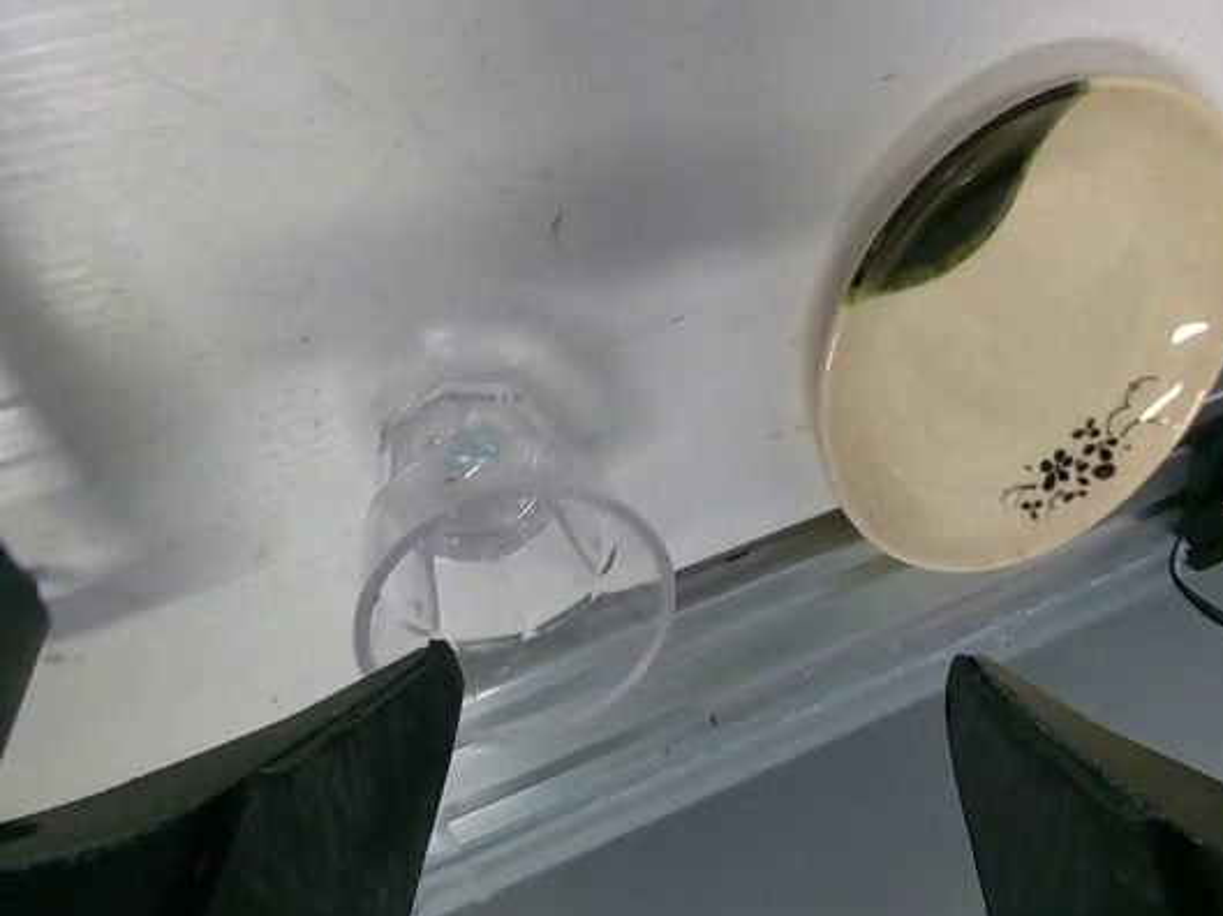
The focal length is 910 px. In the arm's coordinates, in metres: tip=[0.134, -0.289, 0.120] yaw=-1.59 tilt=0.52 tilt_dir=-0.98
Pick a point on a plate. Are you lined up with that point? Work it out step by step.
Plate: pixel (1041, 313)
Spot straight below the gripper: (536, 407)
Gap right in the image ≈ 0.156 m
Gap up in the image ≈ 0.006 m
Image right, in the arm's axes = (cos(yaw), sin(yaw)) = (cos(-1.59), sin(-1.59)) = (-0.019, -1.000)
Image up, in the arm's axes = (-sin(yaw), cos(yaw)) = (1.000, -0.019)
Move = gap right · image right + gap up · image up = 0.156 · (-0.019, -1.000) + 0.006 · (1.000, -0.019) = (0.003, -0.156) m
Target = tip + move = (0.134, -0.289) + (0.003, -0.156) = (0.137, -0.445) m
Distance to move = √(0.003² + (-0.156)²) = 0.156 m
Lined up (within 0.02 m)? 0.156 ≥ 0.02, so no
